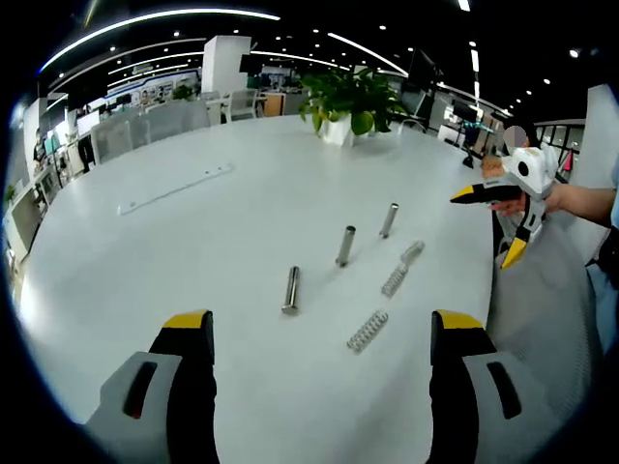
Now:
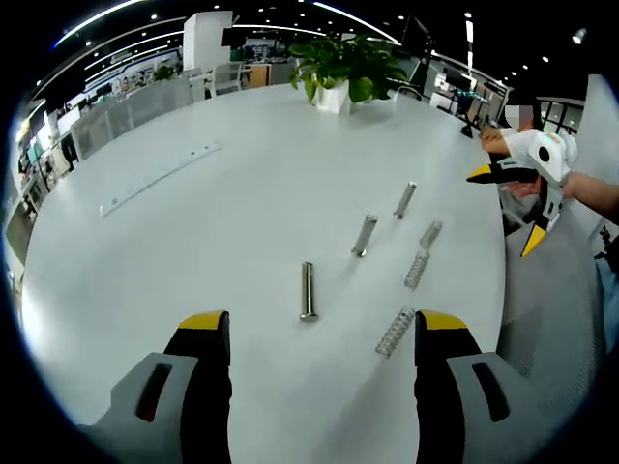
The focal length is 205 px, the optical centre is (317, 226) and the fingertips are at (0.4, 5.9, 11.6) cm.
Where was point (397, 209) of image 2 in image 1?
[383, 229]
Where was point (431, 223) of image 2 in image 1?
[414, 242]
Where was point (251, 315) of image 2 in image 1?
[239, 310]
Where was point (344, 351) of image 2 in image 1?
[319, 343]
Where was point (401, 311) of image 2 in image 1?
[375, 314]
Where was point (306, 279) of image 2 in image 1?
[292, 280]
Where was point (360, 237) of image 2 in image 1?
[342, 248]
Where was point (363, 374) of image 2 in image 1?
[336, 366]
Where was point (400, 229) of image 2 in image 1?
[384, 246]
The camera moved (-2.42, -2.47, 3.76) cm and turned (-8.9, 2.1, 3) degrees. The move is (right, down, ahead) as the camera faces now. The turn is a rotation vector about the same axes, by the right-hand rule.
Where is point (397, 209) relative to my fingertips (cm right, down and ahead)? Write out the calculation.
In image 1: (383, 229)
Lens distortion: too large to triangulate
Estimated depth: about 27.1 cm
Right of the camera: about 11.3 cm
Down from the camera: about -2.4 cm
Offset = (right, down, depth) - fingertips = (11.3, -2.4, 27.1) - (0.4, 5.9, 11.6) = (10.9, -8.3, 15.5) cm
Between the fingers? no
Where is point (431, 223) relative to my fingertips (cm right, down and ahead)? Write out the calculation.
In image 1: (414, 242)
Lens distortion: too large to triangulate
Estimated depth: about 28.0 cm
Right of the camera: about 17.5 cm
Down from the camera: about -0.4 cm
Offset = (right, down, depth) - fingertips = (17.5, -0.4, 28.0) - (0.4, 5.9, 11.6) = (17.1, -6.3, 16.4) cm
Between the fingers? no
